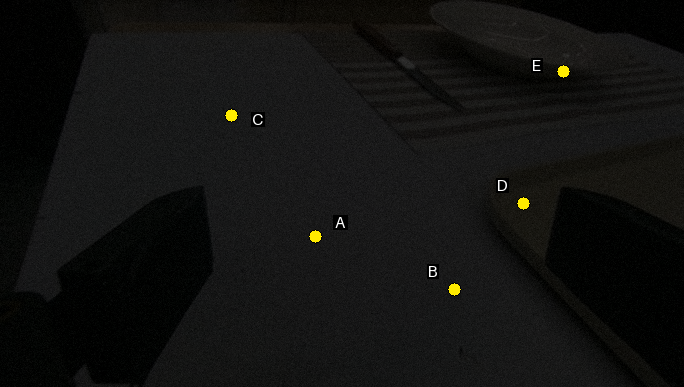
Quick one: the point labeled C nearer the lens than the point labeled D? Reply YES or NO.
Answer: NO.
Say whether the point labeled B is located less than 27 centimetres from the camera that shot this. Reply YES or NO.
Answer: YES.
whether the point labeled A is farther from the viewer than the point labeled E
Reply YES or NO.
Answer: NO.
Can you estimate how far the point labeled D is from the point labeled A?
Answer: 12.6 centimetres.
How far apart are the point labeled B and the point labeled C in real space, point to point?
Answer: 18.4 centimetres.
